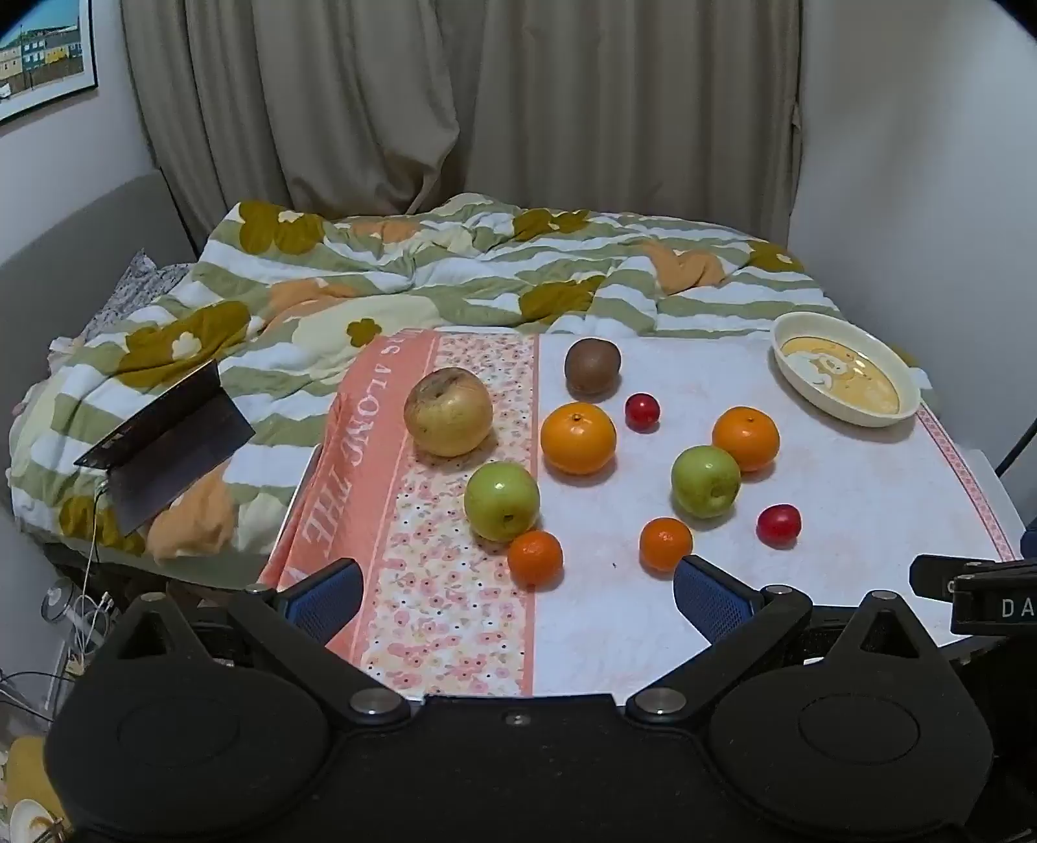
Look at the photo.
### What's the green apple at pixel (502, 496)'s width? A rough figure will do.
Roughly 2 in

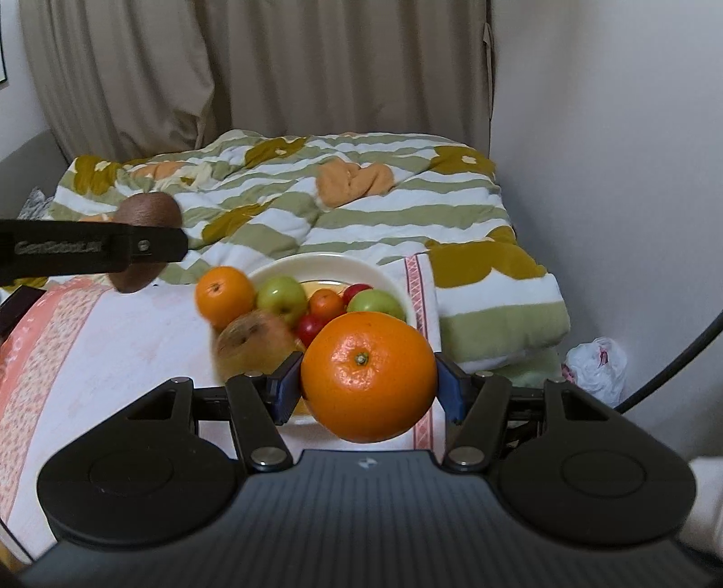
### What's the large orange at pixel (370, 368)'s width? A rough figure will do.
Roughly 2 in

